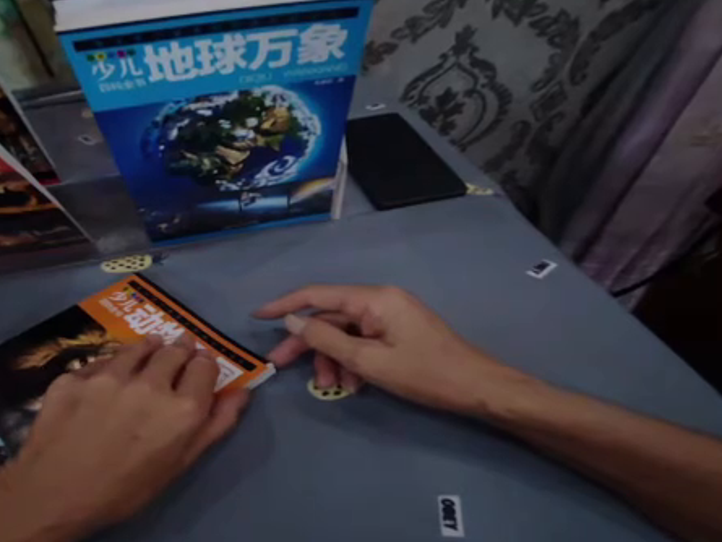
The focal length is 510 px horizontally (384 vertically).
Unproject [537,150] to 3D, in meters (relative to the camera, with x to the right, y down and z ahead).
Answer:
(0.276, -0.260, 0.984)

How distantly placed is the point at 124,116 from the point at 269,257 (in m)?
0.16

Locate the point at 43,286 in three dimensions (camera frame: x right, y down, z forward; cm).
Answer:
(-24.2, 1.5, 34.7)

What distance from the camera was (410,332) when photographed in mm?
262

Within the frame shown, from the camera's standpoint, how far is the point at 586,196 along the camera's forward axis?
1008 millimetres

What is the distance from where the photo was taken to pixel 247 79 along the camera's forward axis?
0.28m

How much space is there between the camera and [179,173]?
0.32 metres

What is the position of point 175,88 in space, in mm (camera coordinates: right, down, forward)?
(-99, -127, 265)

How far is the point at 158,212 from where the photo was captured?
0.35 meters

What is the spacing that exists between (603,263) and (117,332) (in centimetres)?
98.3

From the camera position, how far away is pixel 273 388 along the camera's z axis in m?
0.30

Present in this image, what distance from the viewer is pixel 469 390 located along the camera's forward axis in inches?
9.81

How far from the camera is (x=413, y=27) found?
67.6 centimetres

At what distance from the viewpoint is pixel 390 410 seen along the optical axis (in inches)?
11.86

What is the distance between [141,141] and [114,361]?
0.562ft
